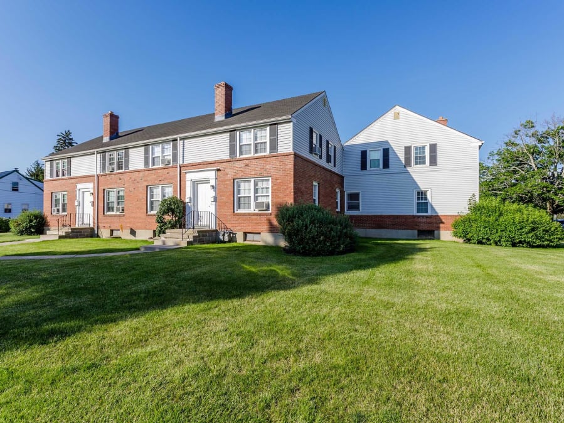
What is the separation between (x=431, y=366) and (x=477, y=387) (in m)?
0.36

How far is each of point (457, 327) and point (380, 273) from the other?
265cm

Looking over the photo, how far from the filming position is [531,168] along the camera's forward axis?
2282 cm

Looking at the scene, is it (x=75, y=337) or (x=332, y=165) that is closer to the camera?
(x=75, y=337)

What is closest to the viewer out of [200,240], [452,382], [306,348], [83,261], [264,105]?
[452,382]

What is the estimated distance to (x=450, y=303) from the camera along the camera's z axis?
164 inches

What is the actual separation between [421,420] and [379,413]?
27cm

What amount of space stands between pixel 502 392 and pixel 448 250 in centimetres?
891

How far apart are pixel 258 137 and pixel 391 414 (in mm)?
11912

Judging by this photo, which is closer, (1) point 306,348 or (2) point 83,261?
(1) point 306,348

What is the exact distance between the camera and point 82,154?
701 inches

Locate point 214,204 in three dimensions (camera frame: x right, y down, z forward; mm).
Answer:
(-3315, -360, 13277)

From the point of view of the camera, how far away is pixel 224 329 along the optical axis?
126 inches

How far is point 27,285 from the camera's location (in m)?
4.75

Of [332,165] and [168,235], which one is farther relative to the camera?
[332,165]

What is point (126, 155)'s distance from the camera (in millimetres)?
16234

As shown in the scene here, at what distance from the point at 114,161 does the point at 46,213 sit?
291 inches

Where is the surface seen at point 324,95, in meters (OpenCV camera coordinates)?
(2.35, -6.53, 15.40)

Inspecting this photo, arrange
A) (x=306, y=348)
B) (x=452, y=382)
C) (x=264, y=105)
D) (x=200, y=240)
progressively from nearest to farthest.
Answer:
(x=452, y=382), (x=306, y=348), (x=200, y=240), (x=264, y=105)

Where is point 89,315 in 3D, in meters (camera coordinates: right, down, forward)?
(-2.53, 1.36, 3.55)

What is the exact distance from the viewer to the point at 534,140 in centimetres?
2278

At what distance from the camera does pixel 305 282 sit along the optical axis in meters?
5.29

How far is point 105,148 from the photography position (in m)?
16.7
